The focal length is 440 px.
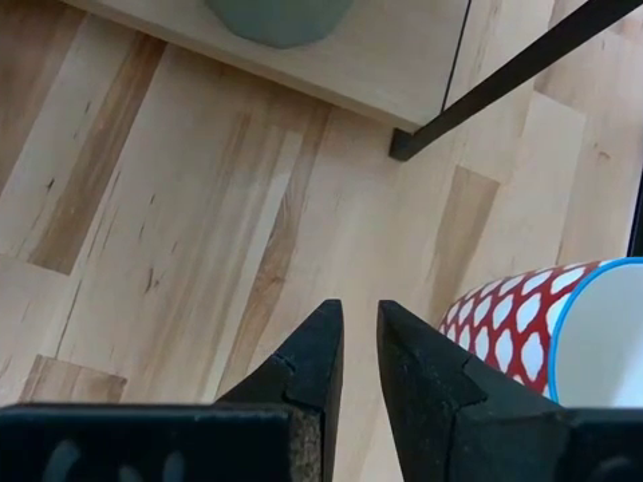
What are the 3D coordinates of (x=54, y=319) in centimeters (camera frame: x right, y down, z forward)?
(-13.2, 3.9, 21.3)

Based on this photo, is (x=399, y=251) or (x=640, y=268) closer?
(x=640, y=268)

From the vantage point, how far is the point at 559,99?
0.289 m

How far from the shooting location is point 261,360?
0.231 meters

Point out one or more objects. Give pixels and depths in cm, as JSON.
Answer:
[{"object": "red-and-white mug", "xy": [504, 315], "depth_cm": 18.2}]

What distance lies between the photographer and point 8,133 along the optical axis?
21.9 cm

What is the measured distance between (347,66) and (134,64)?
0.117 m

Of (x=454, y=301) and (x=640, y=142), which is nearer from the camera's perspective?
(x=454, y=301)

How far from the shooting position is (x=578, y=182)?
28.5cm

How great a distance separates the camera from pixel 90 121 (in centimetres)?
22.7

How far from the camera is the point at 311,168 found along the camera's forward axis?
9.79 inches

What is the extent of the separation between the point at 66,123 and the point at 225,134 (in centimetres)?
8.1

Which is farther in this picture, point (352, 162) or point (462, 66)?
point (462, 66)

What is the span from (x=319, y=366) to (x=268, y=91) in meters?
0.210

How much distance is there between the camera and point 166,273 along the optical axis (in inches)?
8.91

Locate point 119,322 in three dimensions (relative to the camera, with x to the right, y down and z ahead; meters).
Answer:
(-0.102, 0.041, 0.219)

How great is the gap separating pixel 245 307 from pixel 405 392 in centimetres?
16.1

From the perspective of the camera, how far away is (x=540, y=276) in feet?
0.598
